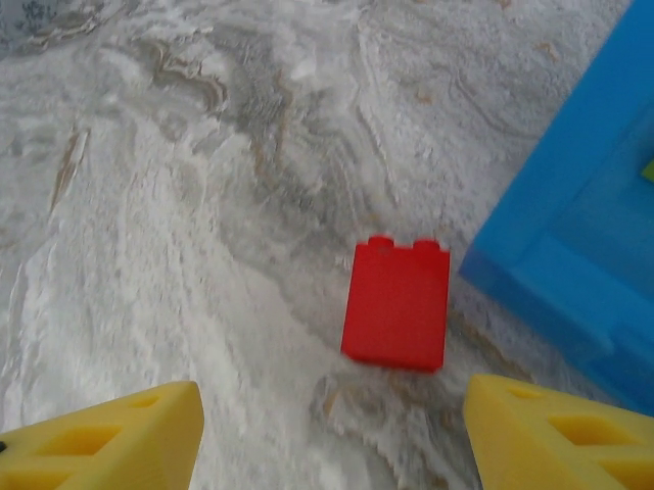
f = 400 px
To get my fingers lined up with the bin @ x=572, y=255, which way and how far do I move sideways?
6.1 centimetres right
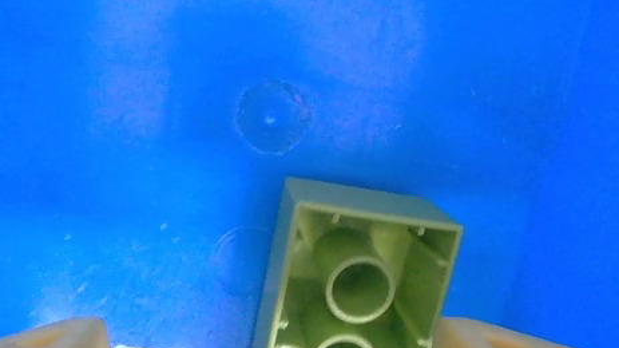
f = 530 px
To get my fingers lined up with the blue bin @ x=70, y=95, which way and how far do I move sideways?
4.2 centimetres left
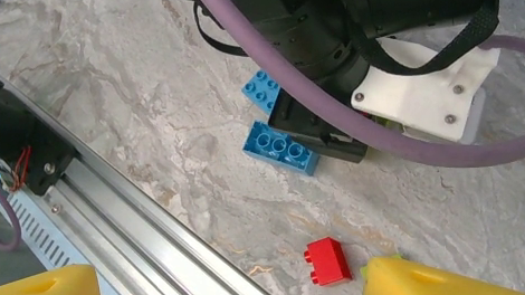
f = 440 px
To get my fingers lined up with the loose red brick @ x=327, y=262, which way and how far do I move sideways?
7.5 centimetres right
